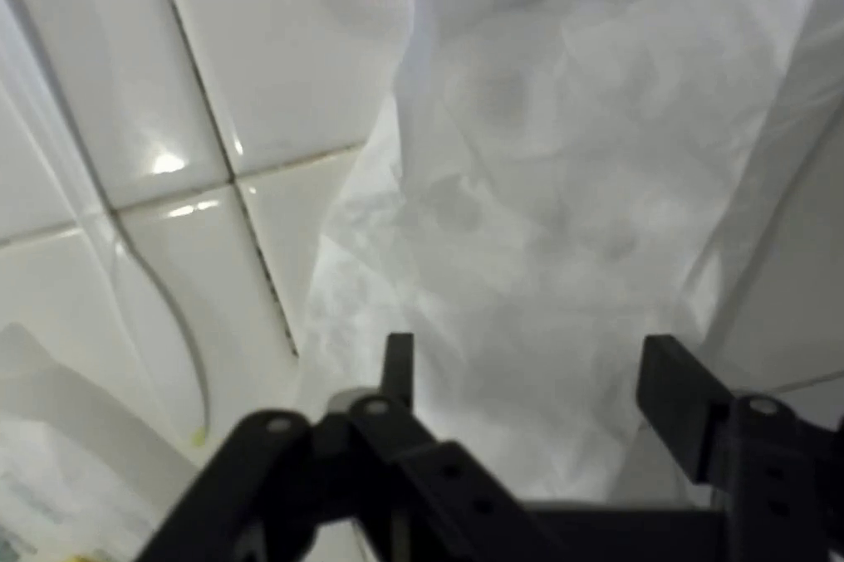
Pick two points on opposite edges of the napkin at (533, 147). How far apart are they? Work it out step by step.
Real size ~ 11.5 cm
Opposite edges: (398, 67), (741, 272)
Size in the image = sqrt((741 - 398)**2 + (272 - 67)**2) = 400 px
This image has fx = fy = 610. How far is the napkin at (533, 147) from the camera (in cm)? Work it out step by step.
Depth = focal length * real size / size in the image = 610 * 11.5 / 400 = 17.5 cm
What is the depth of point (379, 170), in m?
0.162
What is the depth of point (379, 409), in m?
0.121
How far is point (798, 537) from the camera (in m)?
0.079
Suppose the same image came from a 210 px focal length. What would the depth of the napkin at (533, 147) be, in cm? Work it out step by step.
Depth = focal length * real size / size in the image = 210 * 11.5 / 400 = 6.0 cm
